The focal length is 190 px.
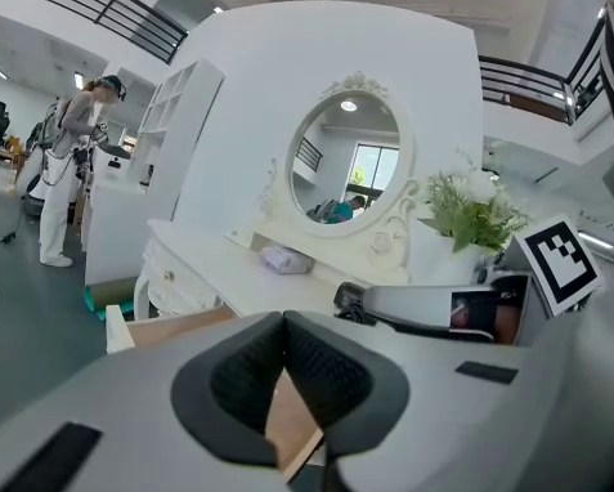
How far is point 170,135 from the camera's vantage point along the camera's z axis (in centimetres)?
102.5

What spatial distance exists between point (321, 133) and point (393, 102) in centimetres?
32.5

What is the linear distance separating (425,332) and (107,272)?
5.512 ft

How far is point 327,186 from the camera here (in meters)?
0.758

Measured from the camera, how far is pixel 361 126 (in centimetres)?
68.8

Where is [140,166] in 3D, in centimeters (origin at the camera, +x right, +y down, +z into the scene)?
(-156.1, -70.0, 133.8)

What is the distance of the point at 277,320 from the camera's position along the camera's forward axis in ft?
0.346

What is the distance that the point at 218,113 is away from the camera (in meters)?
1.115

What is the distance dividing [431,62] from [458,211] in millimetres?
792

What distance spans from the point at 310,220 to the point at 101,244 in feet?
4.483

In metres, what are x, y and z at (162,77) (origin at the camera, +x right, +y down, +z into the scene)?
(-2.427, -2.816, 1.995)

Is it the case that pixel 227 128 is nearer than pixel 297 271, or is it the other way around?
pixel 297 271

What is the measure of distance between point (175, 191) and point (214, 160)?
44.8 cm

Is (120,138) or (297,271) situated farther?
(120,138)

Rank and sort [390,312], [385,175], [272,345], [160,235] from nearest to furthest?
[272,345] → [390,312] → [160,235] → [385,175]

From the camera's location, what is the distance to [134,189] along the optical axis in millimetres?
1041

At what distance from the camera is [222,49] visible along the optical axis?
3.988ft

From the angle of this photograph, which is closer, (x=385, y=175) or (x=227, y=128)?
(x=385, y=175)

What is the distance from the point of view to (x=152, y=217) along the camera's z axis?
114.4cm

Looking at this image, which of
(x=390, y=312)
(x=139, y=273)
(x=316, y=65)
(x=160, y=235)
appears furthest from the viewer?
(x=139, y=273)

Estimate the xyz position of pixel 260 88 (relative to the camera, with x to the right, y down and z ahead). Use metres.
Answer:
(-0.263, -0.960, 0.926)

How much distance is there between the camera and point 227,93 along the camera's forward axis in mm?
1084

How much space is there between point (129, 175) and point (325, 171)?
1.977 metres
